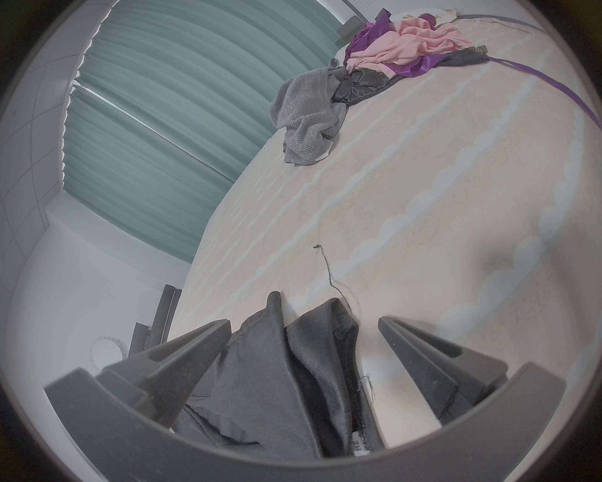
deeper of the point at 271,271 and the point at 393,232: the point at 271,271
the point at 301,190 z-depth: 25.0 centimetres
measured depth of the point at 368,322: 9.8 centimetres
the point at 166,220 depth (from camera): 163.0 centimetres
